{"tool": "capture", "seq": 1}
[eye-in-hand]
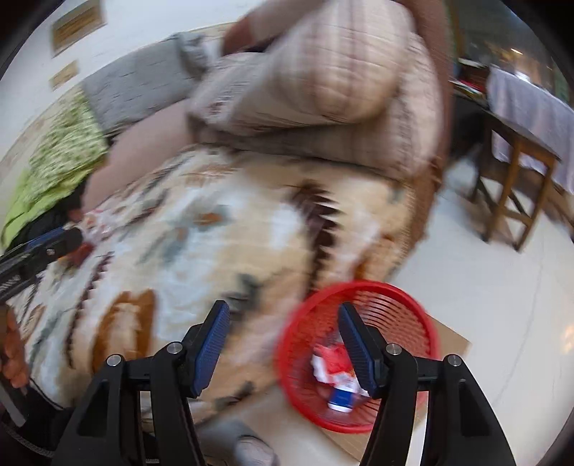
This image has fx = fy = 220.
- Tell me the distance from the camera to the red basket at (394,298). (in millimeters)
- Estimated at 274 mm.
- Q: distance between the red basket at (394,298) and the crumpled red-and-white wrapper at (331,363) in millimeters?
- Roughly 144 mm.
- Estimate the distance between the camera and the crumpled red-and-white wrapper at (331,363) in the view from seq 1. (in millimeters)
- Close to 311 mm.
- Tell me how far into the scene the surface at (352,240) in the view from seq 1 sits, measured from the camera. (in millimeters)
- Roughly 276 mm.
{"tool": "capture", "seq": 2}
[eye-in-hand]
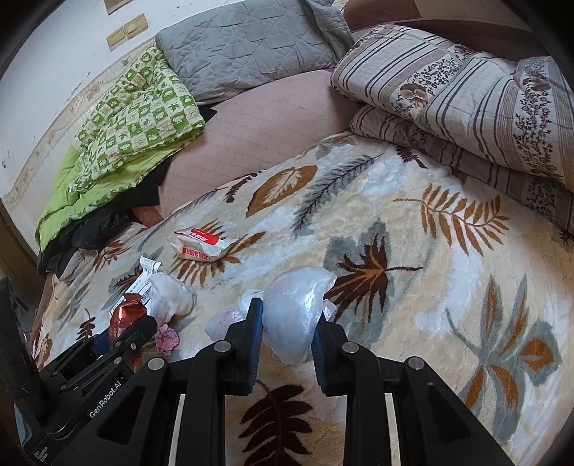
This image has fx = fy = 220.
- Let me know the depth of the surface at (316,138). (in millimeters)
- That's 508 mm.
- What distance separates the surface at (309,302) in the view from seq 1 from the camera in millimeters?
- Around 289 mm.
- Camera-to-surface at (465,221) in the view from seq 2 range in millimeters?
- The camera is 195 mm from the surface at (465,221) in the view from seq 2.
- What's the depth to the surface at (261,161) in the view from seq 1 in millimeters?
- Roughly 414 mm from the viewpoint.
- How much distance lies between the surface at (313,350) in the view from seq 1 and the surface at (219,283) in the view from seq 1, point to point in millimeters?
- Looks like 190 mm.
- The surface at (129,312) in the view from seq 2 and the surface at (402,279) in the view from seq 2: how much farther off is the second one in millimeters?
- 38 mm more distance.
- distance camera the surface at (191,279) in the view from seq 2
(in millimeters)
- The depth is 280 mm.
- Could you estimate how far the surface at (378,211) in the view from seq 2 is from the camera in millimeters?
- About 258 mm from the camera.
